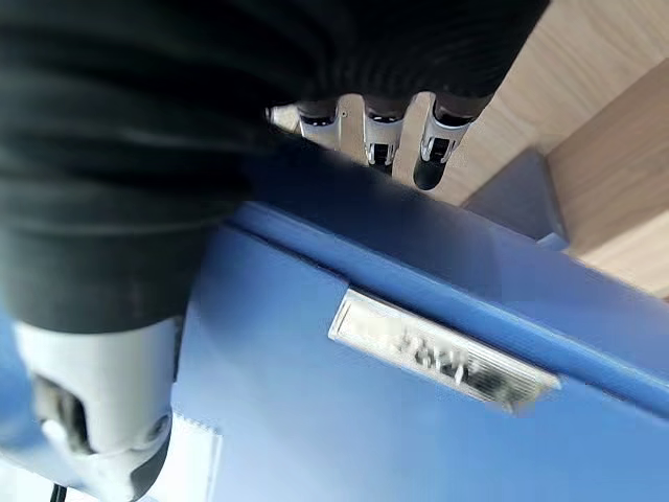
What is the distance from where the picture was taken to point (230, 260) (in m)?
0.087

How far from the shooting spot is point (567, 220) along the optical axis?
1.524 ft

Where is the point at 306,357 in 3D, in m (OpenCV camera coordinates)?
(-0.003, 0.026, 0.095)

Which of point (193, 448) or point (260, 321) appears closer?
point (260, 321)

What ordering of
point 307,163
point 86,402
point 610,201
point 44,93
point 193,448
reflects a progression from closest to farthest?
point 44,93 < point 86,402 < point 307,163 < point 193,448 < point 610,201

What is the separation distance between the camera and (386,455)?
110 millimetres

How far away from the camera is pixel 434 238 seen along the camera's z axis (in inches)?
3.81

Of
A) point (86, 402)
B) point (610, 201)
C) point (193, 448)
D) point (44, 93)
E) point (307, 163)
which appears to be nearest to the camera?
point (44, 93)

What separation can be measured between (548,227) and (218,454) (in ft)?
1.583

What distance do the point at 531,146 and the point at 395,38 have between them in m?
0.627

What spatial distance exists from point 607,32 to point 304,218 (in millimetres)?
613

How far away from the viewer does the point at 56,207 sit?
0.161ft

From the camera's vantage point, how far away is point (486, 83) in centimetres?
8.1

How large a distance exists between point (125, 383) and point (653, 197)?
0.532 metres

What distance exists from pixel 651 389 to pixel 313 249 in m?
0.132

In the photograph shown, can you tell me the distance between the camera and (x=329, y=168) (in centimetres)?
9.7

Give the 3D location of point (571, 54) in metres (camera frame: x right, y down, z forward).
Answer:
(0.360, -0.303, 0.468)

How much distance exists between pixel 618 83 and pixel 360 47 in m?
0.634

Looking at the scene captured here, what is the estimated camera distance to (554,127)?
1.791 ft

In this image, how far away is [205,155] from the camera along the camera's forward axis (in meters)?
0.058

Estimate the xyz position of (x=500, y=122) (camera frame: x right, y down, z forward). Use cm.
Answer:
(30.8, -24.5, 56.3)

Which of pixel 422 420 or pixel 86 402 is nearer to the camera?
pixel 86 402

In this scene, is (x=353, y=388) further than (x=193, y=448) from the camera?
No
